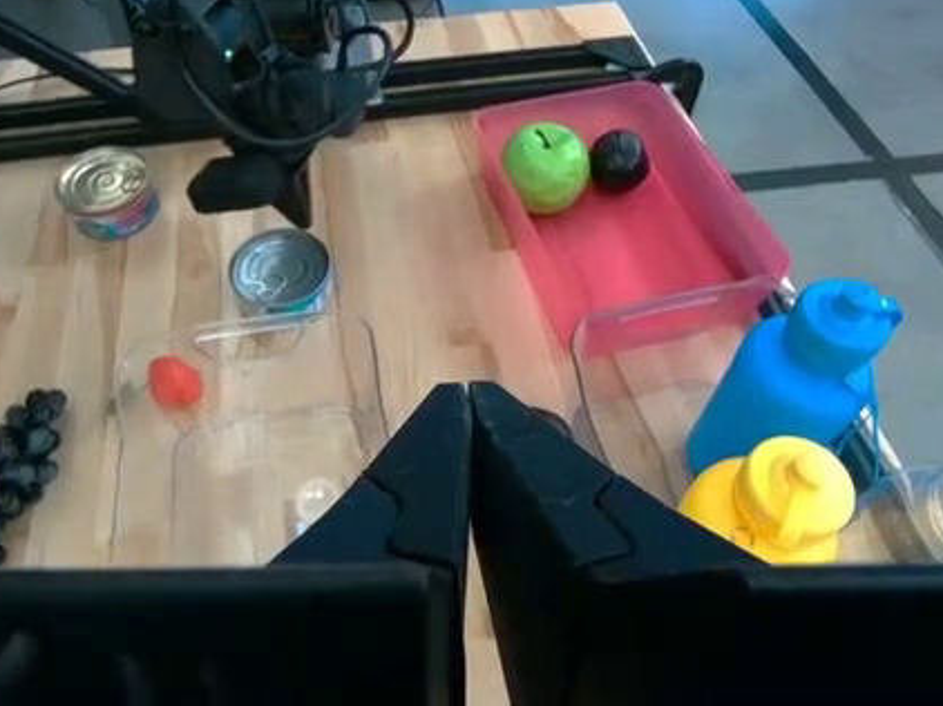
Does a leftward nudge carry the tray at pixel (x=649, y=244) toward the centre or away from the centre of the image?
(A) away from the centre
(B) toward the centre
B
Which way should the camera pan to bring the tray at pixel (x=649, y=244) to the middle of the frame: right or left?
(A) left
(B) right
B
